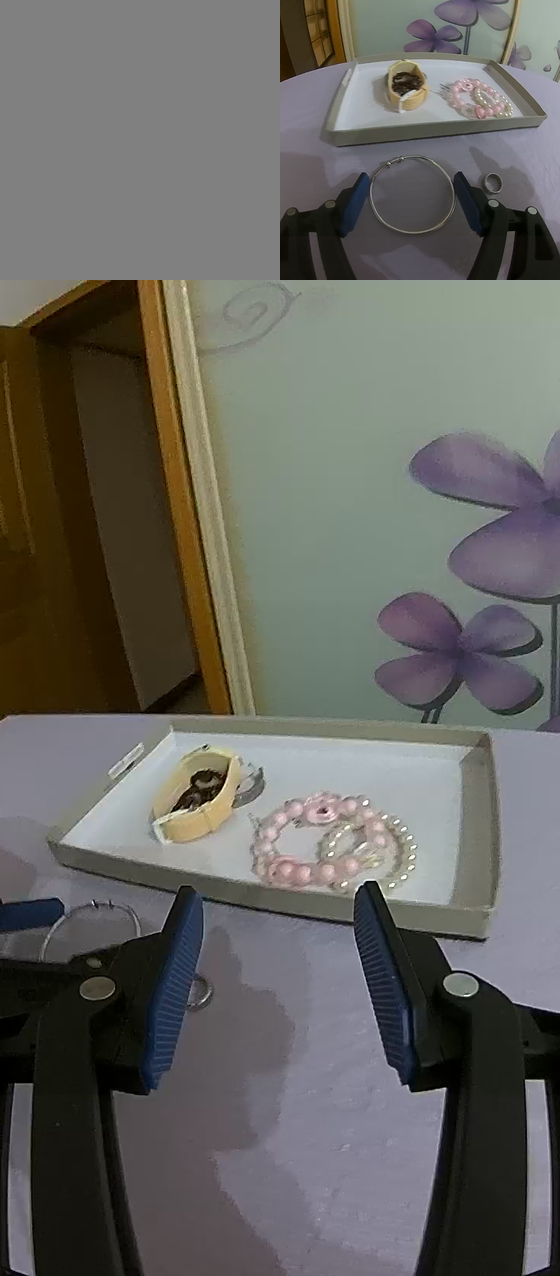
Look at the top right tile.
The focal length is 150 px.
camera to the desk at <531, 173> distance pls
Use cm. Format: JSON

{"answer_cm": 13.4}

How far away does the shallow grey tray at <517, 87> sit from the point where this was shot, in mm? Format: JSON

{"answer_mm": 222}

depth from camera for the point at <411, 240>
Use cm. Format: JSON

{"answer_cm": 9.5}

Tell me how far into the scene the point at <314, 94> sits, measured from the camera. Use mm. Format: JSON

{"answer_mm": 204}

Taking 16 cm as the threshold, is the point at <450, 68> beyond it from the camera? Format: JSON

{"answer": true}

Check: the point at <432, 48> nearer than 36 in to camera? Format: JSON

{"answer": true}

